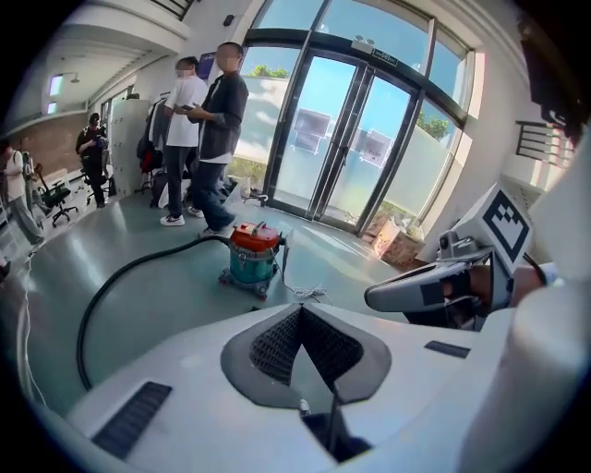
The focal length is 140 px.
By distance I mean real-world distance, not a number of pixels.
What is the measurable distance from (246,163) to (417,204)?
9.237ft

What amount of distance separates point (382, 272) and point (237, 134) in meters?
2.051

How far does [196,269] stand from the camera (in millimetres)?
907

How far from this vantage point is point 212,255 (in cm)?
107.1

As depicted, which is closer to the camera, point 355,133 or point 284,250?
point 284,250

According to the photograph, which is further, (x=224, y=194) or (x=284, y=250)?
(x=224, y=194)

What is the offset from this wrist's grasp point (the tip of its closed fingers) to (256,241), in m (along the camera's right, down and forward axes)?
(-0.247, -0.027, 0.642)

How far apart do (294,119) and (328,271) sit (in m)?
1.921

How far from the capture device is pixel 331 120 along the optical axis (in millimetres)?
1478

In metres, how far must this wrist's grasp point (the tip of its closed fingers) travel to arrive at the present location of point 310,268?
1.229

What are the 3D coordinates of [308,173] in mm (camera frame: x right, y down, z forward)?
(130, -899, 1872)

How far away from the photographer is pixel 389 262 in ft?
6.044

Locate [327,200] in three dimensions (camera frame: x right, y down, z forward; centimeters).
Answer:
(40.8, -54.3, 200.5)

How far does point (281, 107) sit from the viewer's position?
4.677 ft

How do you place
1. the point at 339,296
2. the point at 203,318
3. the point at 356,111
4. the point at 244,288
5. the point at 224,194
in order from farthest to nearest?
the point at 224,194 > the point at 356,111 > the point at 339,296 > the point at 244,288 > the point at 203,318

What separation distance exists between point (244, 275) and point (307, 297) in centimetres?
49.8

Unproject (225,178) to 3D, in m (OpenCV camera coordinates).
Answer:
(-1.244, -0.980, 2.103)

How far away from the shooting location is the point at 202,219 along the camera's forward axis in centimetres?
142.7

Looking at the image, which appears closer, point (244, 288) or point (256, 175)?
point (244, 288)

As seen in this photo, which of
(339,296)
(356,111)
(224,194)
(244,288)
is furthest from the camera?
(224,194)

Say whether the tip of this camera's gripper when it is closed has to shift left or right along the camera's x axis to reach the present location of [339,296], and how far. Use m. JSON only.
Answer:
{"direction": "right", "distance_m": 0.328}

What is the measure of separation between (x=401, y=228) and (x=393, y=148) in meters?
1.116

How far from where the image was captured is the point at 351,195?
1959 mm

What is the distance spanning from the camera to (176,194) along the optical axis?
1063mm

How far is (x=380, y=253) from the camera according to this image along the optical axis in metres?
1.862

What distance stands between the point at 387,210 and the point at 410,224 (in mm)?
503

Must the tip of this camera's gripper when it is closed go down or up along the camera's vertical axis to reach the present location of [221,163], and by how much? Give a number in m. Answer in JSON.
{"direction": "up", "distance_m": 0.587}
